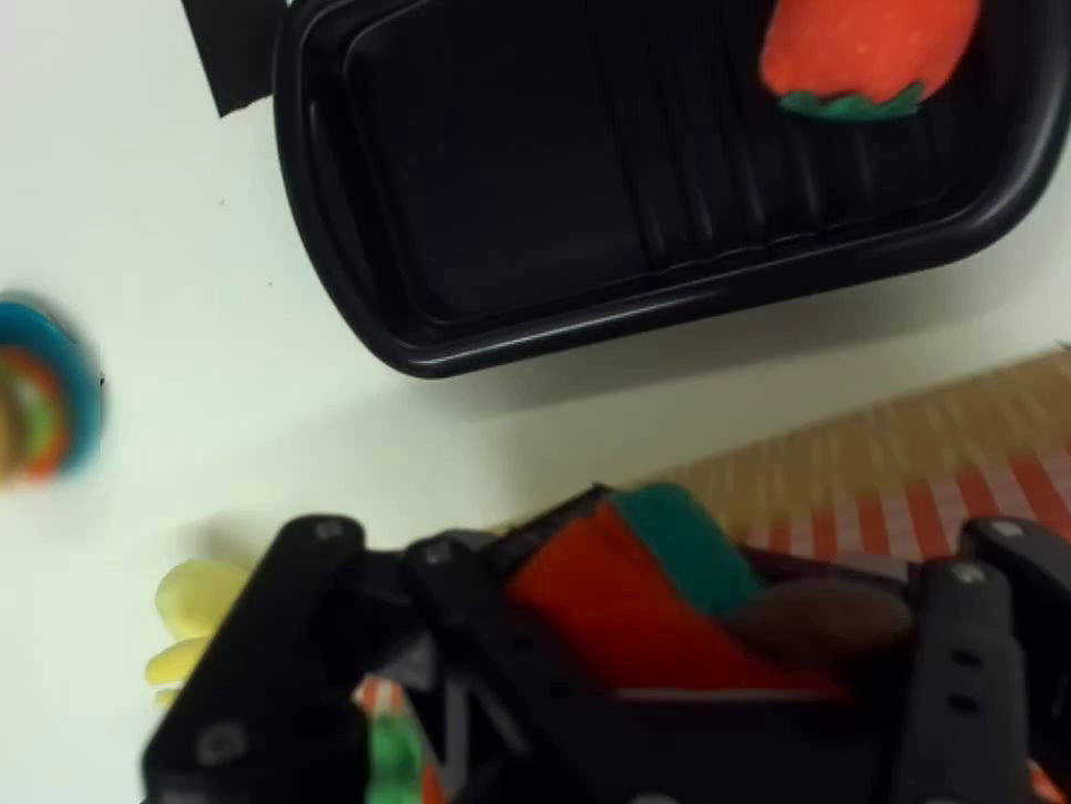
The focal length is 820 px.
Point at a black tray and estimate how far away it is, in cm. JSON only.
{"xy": [565, 191], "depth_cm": 30.9}
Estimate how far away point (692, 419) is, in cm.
31.6
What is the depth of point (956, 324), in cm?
27.3
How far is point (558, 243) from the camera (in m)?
0.32
